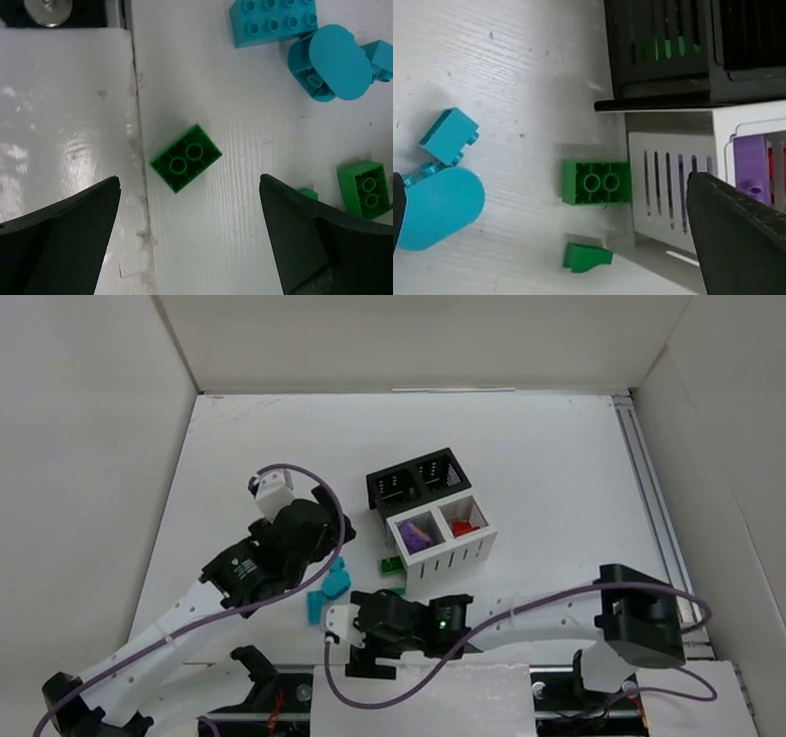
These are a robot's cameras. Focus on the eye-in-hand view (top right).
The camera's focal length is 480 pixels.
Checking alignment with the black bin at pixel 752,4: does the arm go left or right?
right
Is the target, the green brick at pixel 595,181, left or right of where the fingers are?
right
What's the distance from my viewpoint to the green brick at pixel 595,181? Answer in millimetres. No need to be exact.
approx. 345 mm
